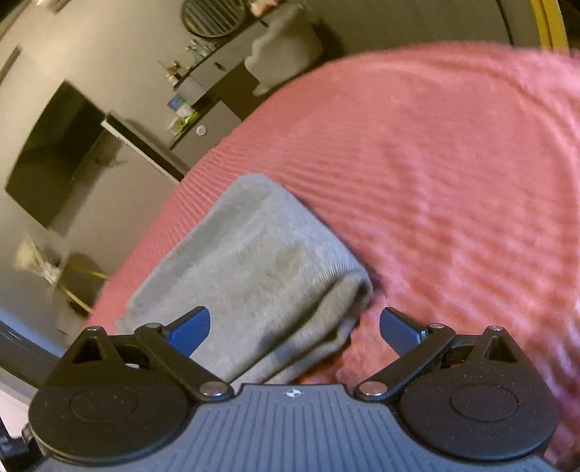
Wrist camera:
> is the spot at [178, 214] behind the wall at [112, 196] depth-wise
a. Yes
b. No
b
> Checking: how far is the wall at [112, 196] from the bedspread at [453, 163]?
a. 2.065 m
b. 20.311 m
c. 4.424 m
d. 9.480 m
a
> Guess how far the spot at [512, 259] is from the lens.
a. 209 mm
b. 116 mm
b
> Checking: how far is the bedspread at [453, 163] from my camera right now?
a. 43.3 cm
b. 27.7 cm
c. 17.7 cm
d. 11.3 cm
c
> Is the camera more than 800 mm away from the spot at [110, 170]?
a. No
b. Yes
b
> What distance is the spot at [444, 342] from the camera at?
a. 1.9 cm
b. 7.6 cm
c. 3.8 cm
b
